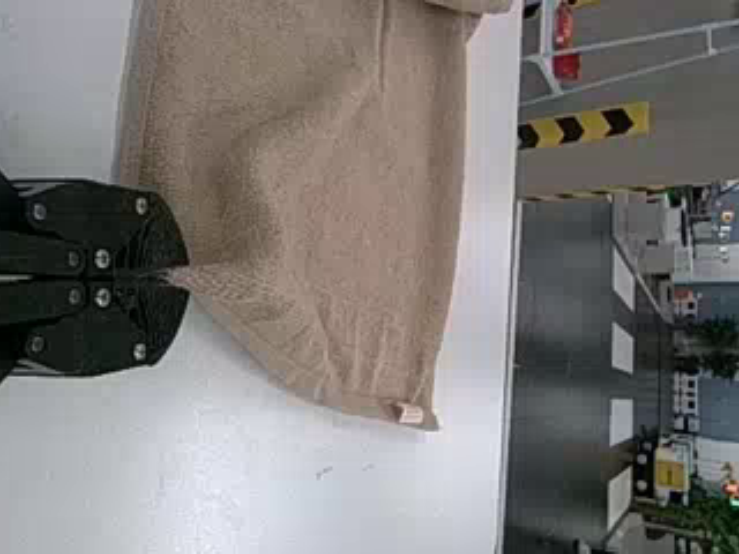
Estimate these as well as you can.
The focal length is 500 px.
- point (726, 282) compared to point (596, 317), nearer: Point (596, 317)
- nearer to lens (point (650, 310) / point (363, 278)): Point (363, 278)
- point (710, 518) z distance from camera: 7.1 m
